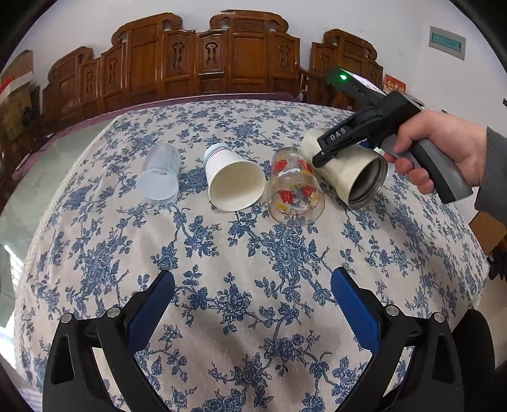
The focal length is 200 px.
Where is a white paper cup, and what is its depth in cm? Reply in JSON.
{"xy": [231, 181], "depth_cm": 22.1}
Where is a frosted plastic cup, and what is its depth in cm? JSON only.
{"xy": [160, 176], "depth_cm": 22.7}
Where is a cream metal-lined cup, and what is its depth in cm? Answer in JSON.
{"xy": [349, 171], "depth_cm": 22.2}
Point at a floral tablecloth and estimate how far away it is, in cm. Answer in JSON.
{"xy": [253, 269], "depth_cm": 19.4}
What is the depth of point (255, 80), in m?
1.05
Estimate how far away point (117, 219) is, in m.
0.22
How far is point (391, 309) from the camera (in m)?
0.06
